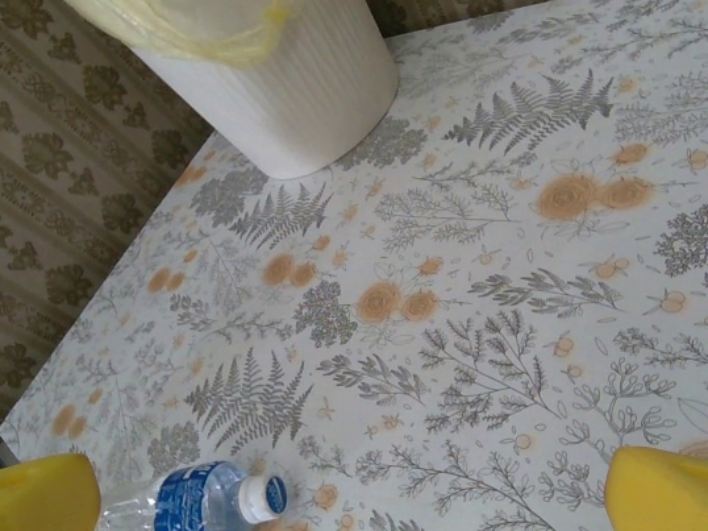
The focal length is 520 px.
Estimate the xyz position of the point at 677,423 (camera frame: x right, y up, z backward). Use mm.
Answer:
(176, -86, -277)

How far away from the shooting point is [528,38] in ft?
1.798

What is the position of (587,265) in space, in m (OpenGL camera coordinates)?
(0.163, 0.000, -0.360)

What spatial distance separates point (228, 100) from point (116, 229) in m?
0.409

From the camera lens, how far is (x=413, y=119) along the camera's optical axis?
573 mm

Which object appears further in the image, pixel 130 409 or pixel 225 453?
pixel 130 409

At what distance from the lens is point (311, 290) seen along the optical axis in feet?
1.640

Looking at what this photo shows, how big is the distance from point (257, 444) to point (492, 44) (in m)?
0.483

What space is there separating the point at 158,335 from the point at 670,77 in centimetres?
56.9

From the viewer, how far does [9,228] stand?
71.8 cm

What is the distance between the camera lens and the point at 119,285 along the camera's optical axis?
72.7cm

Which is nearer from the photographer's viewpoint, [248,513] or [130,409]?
[248,513]

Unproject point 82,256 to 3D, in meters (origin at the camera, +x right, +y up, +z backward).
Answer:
(-0.427, 0.014, -0.796)

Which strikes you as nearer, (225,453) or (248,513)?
(248,513)

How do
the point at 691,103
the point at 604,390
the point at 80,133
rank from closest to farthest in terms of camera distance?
the point at 604,390, the point at 691,103, the point at 80,133

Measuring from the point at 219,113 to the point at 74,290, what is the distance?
420 mm

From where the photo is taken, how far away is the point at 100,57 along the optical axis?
790 mm

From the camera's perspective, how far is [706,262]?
0.319 metres

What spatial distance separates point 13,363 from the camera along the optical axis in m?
0.735

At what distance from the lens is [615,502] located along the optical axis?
0.091 m

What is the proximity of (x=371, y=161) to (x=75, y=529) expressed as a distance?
1.691 ft

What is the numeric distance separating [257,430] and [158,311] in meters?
0.266

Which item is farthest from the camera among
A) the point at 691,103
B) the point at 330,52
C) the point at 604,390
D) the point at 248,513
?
the point at 330,52
